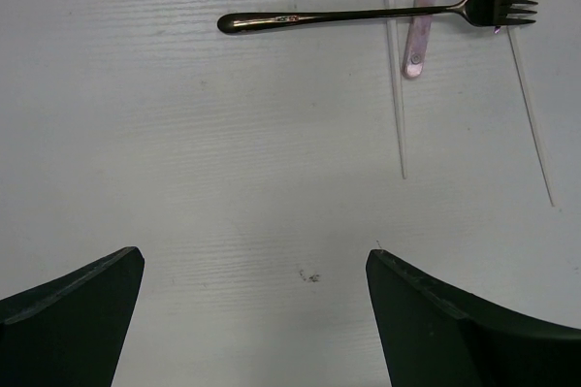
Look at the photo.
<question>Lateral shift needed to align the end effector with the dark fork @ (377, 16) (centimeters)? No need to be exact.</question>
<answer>Roughly 8 centimeters to the right for the dark fork @ (377, 16).</answer>
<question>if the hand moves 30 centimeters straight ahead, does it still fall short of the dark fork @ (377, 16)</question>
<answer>No</answer>
